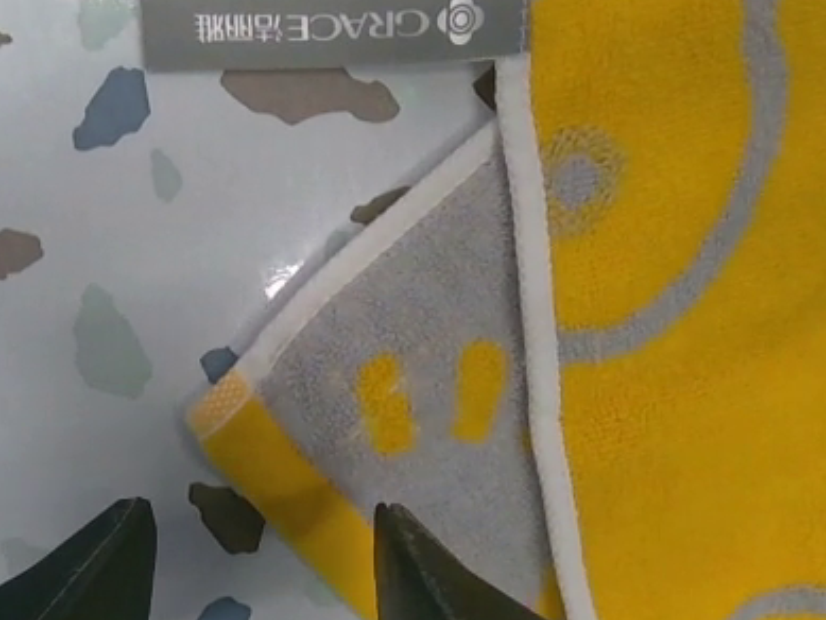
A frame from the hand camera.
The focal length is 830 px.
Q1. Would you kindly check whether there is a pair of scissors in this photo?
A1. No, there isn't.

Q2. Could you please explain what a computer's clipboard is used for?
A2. It temporarily holds copied or cut content so that it can be pasted elsewhere.

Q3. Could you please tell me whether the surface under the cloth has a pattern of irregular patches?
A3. Yes, it does.

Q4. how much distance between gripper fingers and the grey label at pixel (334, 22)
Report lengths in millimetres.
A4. 87 mm

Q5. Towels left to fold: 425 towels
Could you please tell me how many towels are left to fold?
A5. 425 towels

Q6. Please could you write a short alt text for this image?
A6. A folded yellow and grey towel with white edging lies on a speckled surface near dark gripper fingers.

